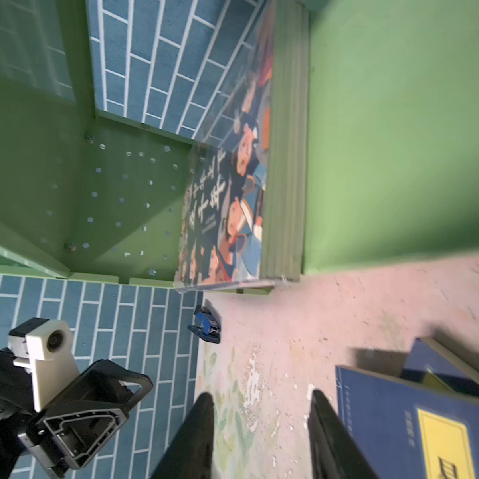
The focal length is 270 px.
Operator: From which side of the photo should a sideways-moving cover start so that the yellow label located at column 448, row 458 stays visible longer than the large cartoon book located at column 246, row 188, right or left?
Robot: left
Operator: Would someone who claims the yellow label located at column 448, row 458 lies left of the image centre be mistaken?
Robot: yes
